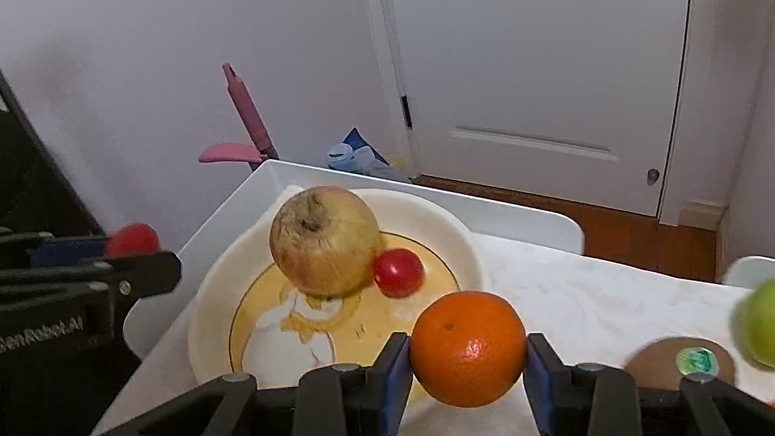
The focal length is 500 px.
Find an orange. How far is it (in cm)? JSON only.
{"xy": [466, 345], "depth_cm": 12.5}
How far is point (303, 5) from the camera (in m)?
1.035
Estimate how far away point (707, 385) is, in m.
0.085
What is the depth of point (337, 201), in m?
0.317
